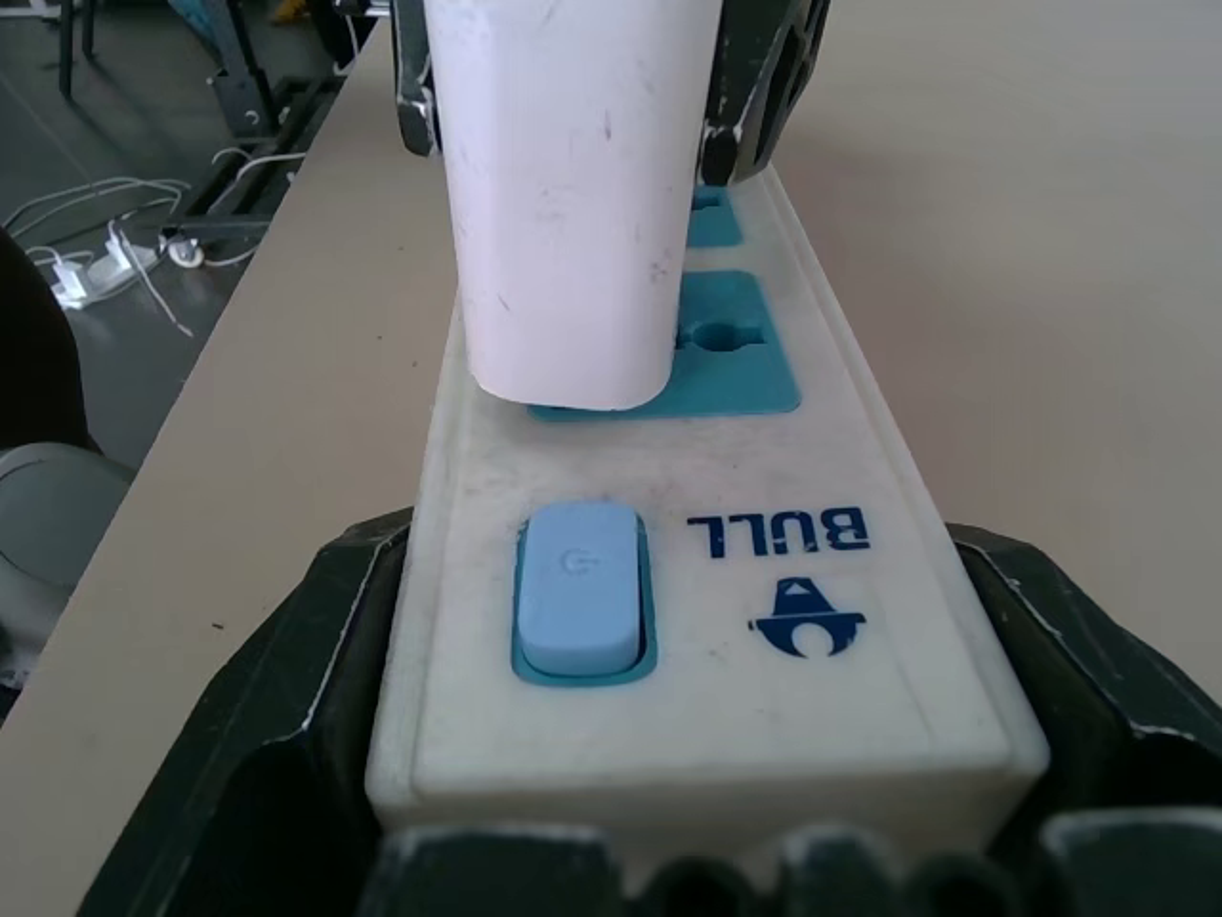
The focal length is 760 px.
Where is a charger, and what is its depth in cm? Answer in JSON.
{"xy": [573, 190], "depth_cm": 6.6}
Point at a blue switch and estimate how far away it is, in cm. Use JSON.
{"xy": [579, 583], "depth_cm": 6.7}
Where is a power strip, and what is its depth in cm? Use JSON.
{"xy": [764, 648], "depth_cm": 6.8}
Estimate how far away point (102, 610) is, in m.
0.112
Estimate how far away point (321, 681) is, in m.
0.063
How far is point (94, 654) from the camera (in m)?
0.107
